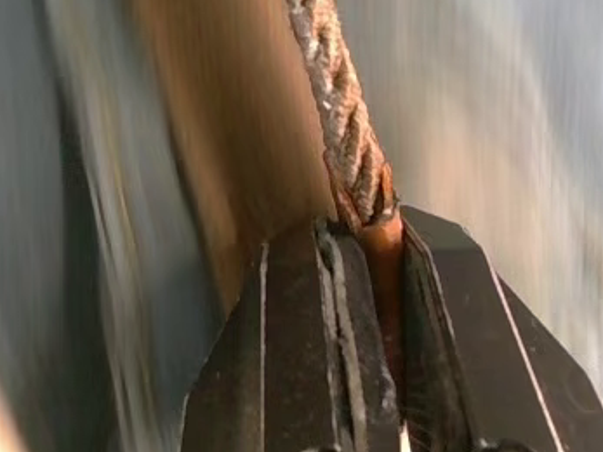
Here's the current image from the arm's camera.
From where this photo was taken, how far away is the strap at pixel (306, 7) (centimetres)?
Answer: 9 centimetres.
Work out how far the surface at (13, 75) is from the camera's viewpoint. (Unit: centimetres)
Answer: 10 centimetres.
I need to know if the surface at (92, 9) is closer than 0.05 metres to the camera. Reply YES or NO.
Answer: NO.
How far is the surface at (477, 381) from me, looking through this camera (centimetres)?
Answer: 6 centimetres.
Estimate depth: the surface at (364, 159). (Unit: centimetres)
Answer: 8 centimetres.
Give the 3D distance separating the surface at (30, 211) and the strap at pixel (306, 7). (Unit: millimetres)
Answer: 50 millimetres.
